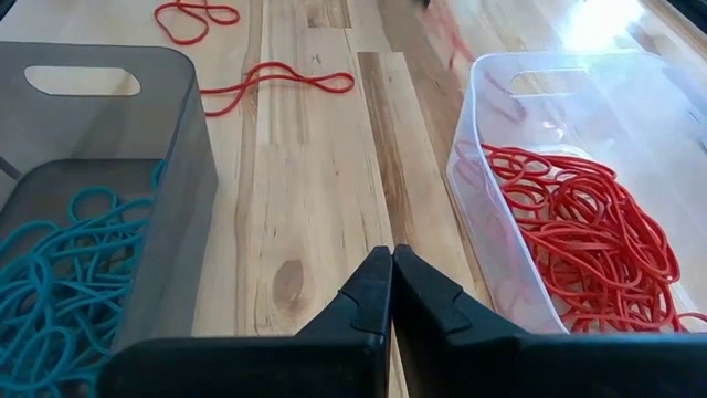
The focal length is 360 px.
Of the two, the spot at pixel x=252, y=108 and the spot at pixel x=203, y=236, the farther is the spot at pixel x=252, y=108.
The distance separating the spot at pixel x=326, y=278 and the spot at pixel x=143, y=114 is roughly 0.148 m.
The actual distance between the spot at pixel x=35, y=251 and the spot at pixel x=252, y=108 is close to 0.162 m.
